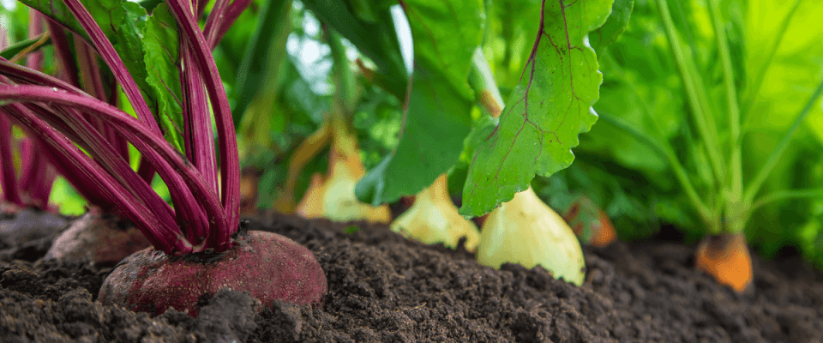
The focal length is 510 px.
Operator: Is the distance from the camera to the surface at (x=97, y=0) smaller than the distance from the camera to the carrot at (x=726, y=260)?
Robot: yes
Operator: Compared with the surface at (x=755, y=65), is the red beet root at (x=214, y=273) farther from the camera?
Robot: no
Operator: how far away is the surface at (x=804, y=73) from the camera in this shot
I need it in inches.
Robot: around 13.2 inches
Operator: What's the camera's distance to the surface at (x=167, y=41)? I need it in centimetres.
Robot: around 17.9 centimetres
